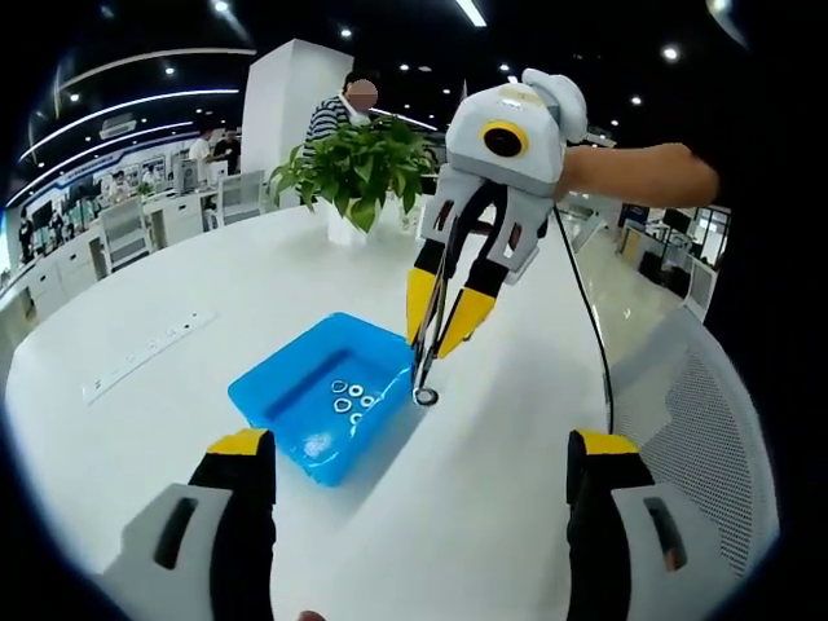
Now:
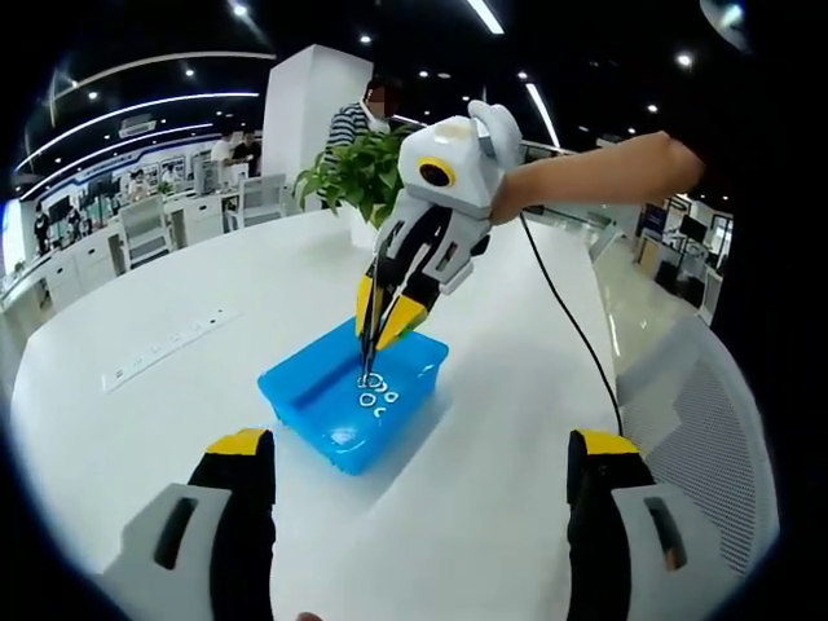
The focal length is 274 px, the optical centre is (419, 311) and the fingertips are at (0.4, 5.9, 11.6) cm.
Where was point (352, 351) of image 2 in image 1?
[328, 353]
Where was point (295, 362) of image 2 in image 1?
[267, 368]
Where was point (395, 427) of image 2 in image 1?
[372, 434]
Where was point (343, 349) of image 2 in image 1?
[318, 352]
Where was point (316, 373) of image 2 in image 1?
[289, 378]
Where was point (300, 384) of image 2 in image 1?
[273, 391]
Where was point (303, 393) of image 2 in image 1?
[276, 401]
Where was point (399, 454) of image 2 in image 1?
[378, 462]
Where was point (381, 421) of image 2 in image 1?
[356, 427]
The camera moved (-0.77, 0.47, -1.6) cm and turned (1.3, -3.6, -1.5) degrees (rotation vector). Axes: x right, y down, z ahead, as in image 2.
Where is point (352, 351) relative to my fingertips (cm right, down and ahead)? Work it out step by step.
Match in image 1: (328, 353)
Lens distortion: small
Without the rotation = (328, 353) rotated by (-1.3, 3.6, 1.5) degrees = (345, 356)
Shift in x = 345 − 352 = -7 px, too small to triangulate
Depth ≈ 32.9 cm
Right of the camera ≈ -8.3 cm
Down from the camera ≈ 4.9 cm
Offset = (right, down, depth) − fingertips = (-8.3, 4.9, 32.9) − (0.4, 5.9, 11.6) = (-8.7, -1.0, 21.3) cm
Between the fingers? no
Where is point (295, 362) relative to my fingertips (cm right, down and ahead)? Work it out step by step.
Match in image 1: (267, 368)
Lens distortion: too large to triangulate
Depth ≈ 25.2 cm
Right of the camera ≈ -12.5 cm
Down from the camera ≈ 5.2 cm
Offset = (right, down, depth) − fingertips = (-12.5, 5.2, 25.2) − (0.4, 5.9, 11.6) = (-12.9, -0.7, 13.6) cm
Between the fingers? no
